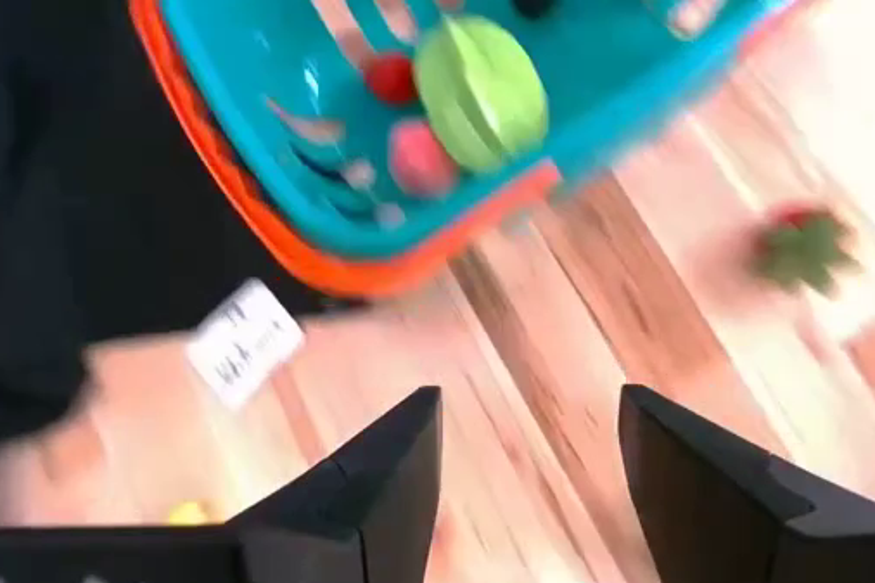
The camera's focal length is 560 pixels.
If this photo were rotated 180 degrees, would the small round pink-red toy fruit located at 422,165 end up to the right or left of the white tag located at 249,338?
left

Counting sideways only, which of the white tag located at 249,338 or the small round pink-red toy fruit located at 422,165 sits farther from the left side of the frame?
the small round pink-red toy fruit

